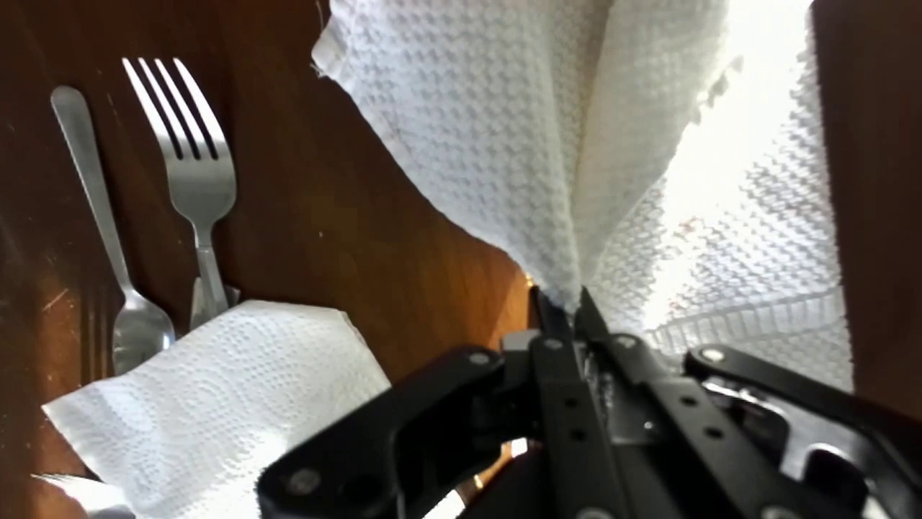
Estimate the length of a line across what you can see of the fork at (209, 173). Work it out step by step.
Real span ≈ 2.9 cm
Opposite edges: (169, 187), (234, 166)
Apparent span = √((234 − 169)² + (187 − 166)²) = 68 px
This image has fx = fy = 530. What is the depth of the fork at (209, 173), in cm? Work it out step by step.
Depth = focal length × real span / apparent span = 530 × 2.9 / 68 = 22.6 cm
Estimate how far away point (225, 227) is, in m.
0.225
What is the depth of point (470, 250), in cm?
22.2
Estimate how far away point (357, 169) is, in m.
0.212
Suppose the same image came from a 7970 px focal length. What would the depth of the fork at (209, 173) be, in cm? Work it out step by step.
Depth = focal length × real span / apparent span = 7970 × 2.9 / 68 = 339.9 cm
